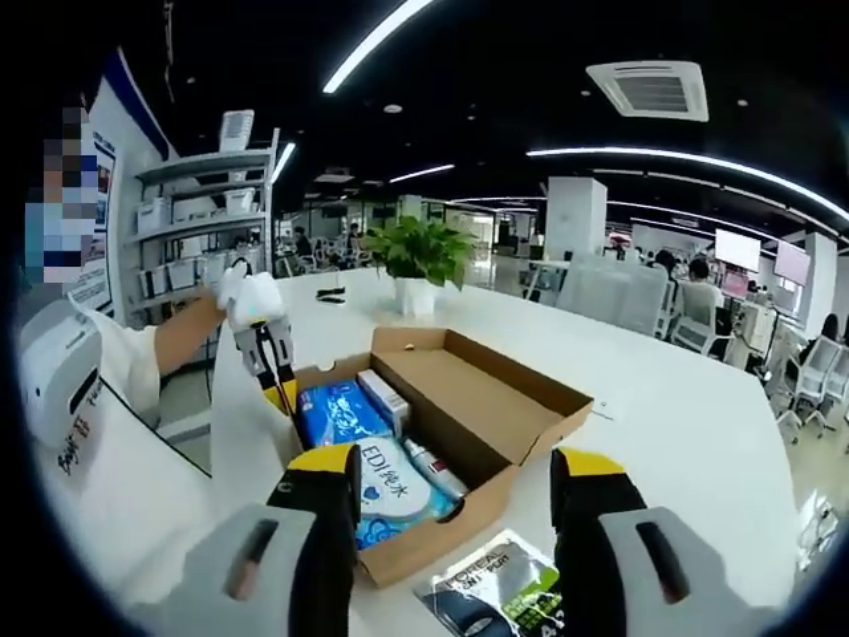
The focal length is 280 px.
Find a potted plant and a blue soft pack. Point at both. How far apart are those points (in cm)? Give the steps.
Potted plant: at (422, 255), depth ≈ 84.2 cm
Blue soft pack: at (337, 412), depth ≈ 32.3 cm
Difference across the image ≈ 32.8 cm
Depth difference = 84.2 - 32.3 = 51.9 cm
Total distance = √(difference across the image² + depth difference²) = √(32.8² + 51.9²) = 61.4 cm
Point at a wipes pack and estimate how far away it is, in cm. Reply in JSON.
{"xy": [395, 498], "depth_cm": 20.3}
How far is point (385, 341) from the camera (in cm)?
44.6
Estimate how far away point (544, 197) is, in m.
4.901
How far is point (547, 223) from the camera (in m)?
4.985
